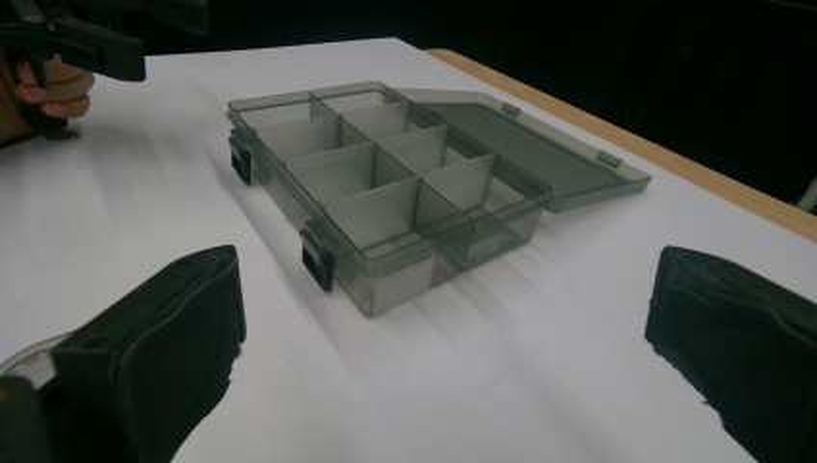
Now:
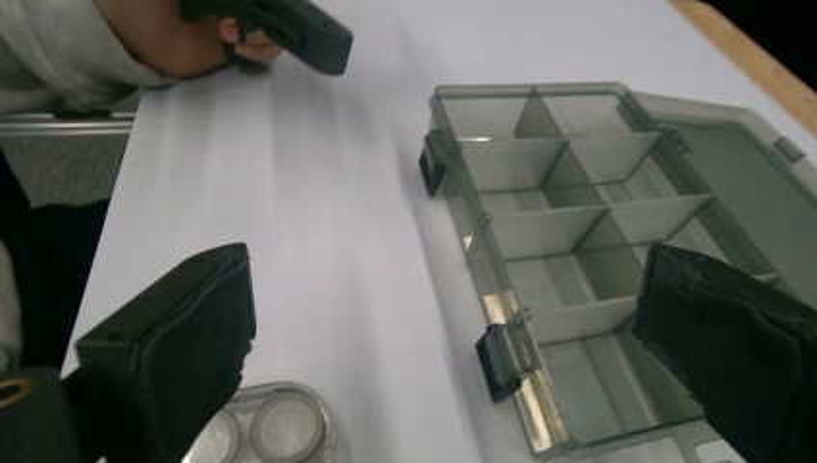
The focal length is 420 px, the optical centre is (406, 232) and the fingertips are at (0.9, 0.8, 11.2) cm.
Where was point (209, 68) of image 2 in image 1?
[8, 139]
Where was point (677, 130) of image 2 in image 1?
[435, 109]
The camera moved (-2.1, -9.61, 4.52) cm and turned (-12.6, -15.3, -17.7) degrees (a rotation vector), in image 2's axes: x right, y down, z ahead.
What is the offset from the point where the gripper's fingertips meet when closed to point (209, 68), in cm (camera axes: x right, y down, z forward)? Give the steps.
In image 1: (8, 139)
Lens distortion: small
With the camera's turn undone = (8, 139) rotated by (12.6, 15.3, 17.7) degrees = (207, -31)
Disparity in y = -31 - 68 = -99 px
Pixels from centre = -31 - 232 = -263 px
Depth = (focal length * move down - pixels from centre * move ahead) / disparity = (420 * (-9.61) - (-263) * 4.52) / (-99) = (-4036.2 - (-1188.76)) / (-99) = -2847.44 / (-99) = 28.8 cm
Right of the camera: about -13.7 cm
Down from the camera: about -11.4 cm
Offset = (right, down, depth) - fingertips = (-13.7, -11.4, 28.8) - (0.9, 0.8, 11.2) = (-14.6, -12.2, 17.6) cm
Would the fingertips close on that exact spot? no
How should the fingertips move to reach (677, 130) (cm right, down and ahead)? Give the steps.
In image 1: (435, 109)
Lens distortion: small
With the camera's turn undone = (435, 109) rotated by (12.6, 15.3, 17.7) degrees = (620, 24)
Disparity in y = 24 - 130 = -106 px
Pixels from centre = 24 - 232 = -208 px
Depth = (focal length * move down - pixels from centre * move ahead) / disparity = (420 * (-9.61) - (-208) * 4.52) / (-106) = (-4036.2 - (-940.16)) / (-106) = -3096.04 / (-106) = 29.2 cm
Right of the camera: about 19.0 cm
Down from the camera: about -7.2 cm
Offset = (right, down, depth) - fingertips = (19.0, -7.2, 29.2) - (0.9, 0.8, 11.2) = (18.1, -8.0, 18.0) cm
Would the fingertips close on that exact spot? no
